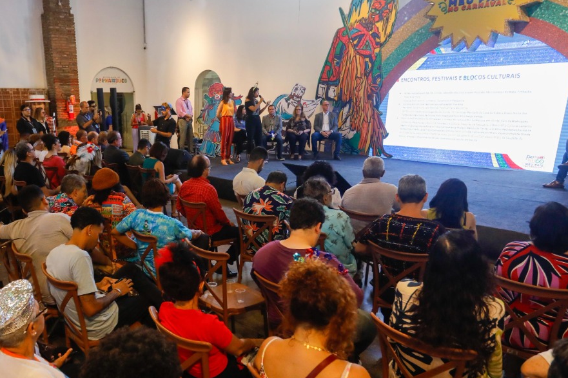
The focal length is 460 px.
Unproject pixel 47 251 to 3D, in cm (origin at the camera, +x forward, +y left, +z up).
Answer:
(271, 154, -40)

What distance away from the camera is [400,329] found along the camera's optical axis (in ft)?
6.49

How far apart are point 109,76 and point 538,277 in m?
13.3

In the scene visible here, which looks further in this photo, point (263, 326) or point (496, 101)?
point (496, 101)

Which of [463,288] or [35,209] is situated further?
[35,209]

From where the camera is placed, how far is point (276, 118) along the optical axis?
1079cm

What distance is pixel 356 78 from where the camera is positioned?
405 inches

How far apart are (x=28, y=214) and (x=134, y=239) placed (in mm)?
779

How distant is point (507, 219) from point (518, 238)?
60 centimetres

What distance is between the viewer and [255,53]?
38.6ft

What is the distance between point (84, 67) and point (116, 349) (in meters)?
13.4

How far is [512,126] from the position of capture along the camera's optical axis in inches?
345

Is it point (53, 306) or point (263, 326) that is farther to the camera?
point (263, 326)

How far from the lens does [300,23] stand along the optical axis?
10.9 metres

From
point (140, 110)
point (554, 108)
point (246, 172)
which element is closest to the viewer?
point (246, 172)

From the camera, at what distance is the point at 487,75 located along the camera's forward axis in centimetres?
887

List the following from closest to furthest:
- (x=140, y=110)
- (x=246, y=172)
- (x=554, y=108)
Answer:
(x=246, y=172)
(x=554, y=108)
(x=140, y=110)

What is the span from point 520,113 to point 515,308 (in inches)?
272

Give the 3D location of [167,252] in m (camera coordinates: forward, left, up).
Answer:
(2.25, 0.60, -0.33)

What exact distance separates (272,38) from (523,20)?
201 inches

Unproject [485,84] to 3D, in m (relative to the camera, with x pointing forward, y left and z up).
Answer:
(8.91, -3.30, 1.73)

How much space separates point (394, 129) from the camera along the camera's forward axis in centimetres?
1013

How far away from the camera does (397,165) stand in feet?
30.4
